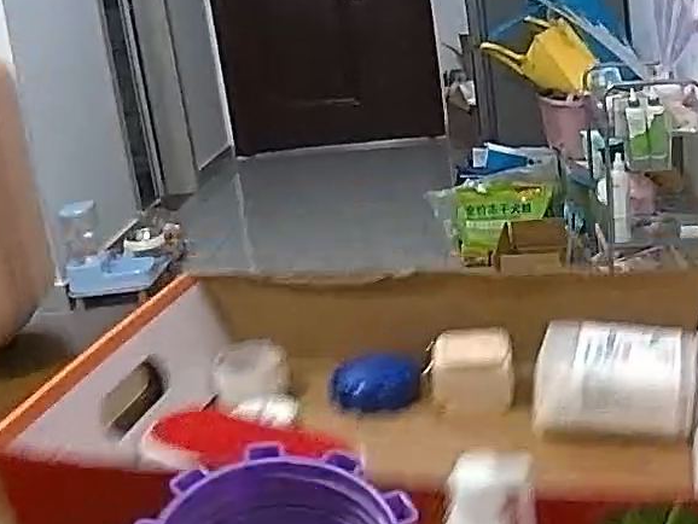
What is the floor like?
The floor in the background is grey and shiny, like tile.
Give me the width of the beige cube at 473,370, please. Tell me briefly.
Just about 1.9 inches.
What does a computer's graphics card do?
It processes and produces the images shown on the screen.
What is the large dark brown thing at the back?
A door
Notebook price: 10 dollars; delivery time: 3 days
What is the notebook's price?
10 dollars
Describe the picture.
An open cardboard box holds several small items, including a blue rounded object and a white container, with a cluttered room behind it.
